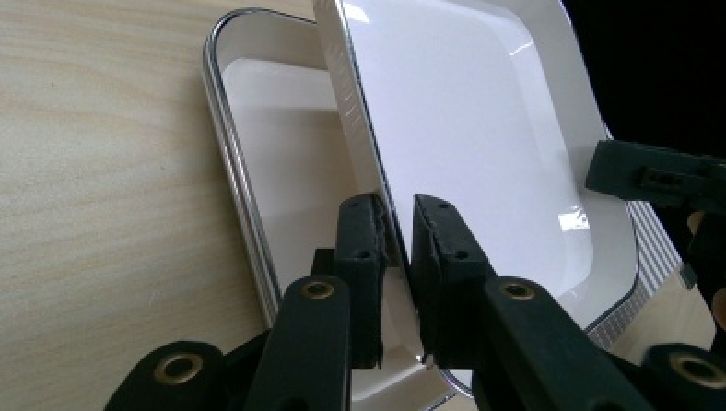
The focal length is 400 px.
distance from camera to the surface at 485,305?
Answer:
6.9 centimeters
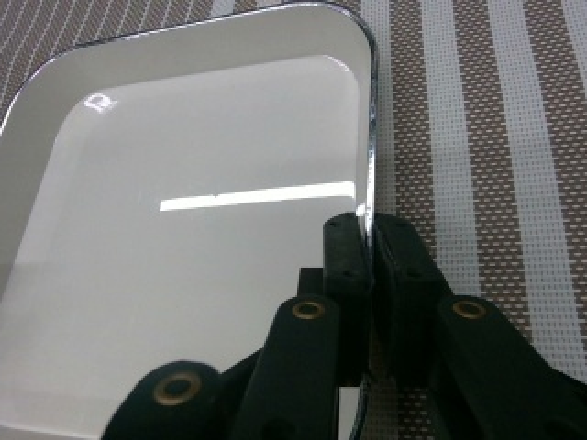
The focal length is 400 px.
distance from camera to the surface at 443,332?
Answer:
6.5 centimeters
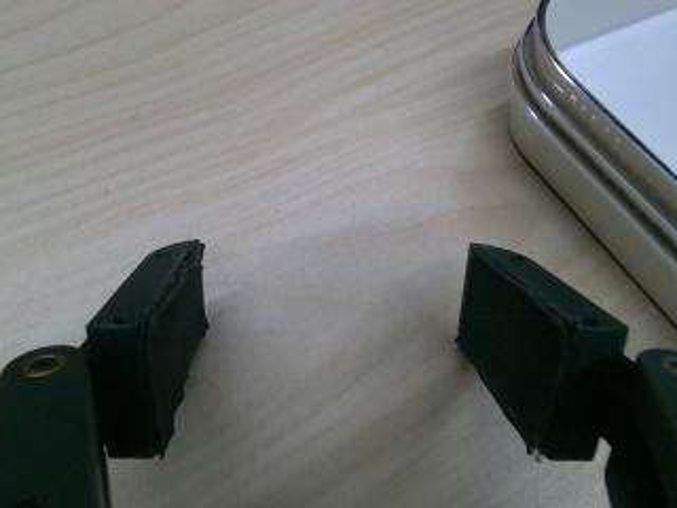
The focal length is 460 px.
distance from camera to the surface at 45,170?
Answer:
12.2 centimeters
